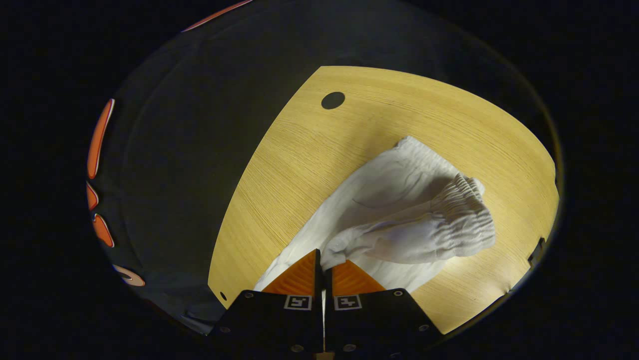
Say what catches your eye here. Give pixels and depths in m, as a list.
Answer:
- wooden table [299, 165]: 0.312 m

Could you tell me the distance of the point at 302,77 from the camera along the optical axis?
14.83 inches

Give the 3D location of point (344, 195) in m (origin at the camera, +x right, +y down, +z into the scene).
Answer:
(0.034, 0.019, 0.228)

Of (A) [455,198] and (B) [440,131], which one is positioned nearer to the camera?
(A) [455,198]

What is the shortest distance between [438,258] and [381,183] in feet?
0.435

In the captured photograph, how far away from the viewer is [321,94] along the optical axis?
33.9cm

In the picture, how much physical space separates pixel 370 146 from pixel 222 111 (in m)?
0.329

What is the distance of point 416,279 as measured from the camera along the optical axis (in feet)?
0.468

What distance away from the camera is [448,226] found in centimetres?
11.4

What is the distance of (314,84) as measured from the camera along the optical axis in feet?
1.208

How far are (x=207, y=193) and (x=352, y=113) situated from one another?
42.0cm

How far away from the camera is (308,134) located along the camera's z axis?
0.322 meters

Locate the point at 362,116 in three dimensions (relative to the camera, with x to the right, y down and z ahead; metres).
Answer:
(0.078, -0.142, 0.266)

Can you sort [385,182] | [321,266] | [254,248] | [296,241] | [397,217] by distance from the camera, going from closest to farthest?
1. [321,266]
2. [397,217]
3. [385,182]
4. [296,241]
5. [254,248]

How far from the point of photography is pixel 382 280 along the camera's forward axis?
160mm

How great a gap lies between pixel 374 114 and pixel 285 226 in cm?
29.1

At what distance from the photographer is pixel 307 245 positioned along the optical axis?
24.3 centimetres

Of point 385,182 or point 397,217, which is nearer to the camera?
point 397,217
